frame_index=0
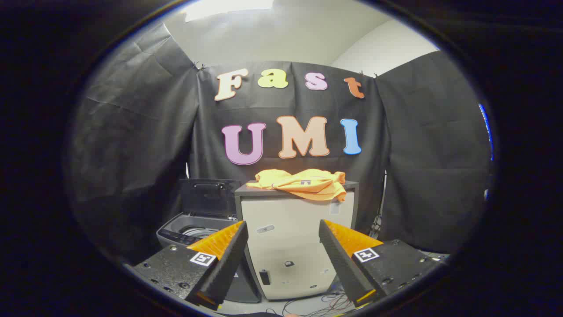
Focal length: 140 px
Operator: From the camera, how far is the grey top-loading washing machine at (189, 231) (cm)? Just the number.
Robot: 53.7
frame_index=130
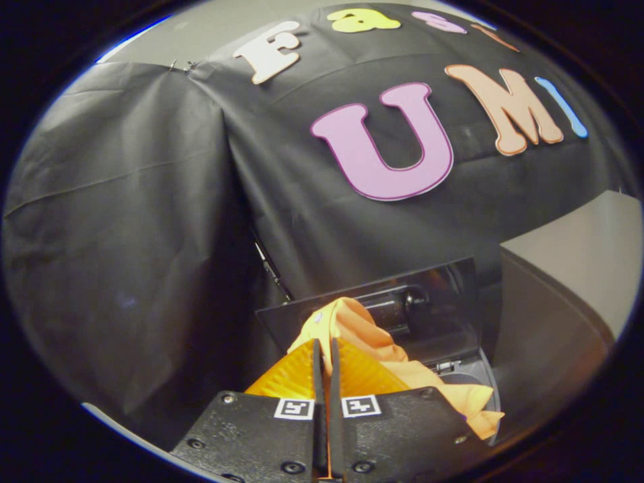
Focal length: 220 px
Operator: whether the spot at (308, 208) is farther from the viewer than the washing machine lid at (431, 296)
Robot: Yes
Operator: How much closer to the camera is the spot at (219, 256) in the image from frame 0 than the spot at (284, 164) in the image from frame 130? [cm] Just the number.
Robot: 46.4
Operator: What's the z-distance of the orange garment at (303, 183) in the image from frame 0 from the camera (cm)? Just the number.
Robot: 38.5
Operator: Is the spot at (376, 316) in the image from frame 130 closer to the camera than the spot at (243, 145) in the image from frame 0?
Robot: Yes
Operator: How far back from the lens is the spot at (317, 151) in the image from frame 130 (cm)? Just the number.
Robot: 50.5
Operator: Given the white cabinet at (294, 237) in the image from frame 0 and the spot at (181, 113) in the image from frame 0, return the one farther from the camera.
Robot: spot at (181, 113) in the image from frame 0
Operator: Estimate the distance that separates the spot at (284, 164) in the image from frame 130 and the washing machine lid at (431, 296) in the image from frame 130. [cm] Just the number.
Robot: 48.2
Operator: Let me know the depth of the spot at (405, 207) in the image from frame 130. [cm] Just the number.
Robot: 48.6
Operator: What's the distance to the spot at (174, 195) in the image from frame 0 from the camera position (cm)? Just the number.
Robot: 65.1
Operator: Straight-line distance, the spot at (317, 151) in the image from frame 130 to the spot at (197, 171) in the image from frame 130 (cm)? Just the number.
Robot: 29.0
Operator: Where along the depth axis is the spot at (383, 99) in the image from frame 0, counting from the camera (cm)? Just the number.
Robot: 95.8
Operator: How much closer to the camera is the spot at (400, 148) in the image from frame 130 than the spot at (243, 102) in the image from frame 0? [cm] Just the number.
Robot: 42.7
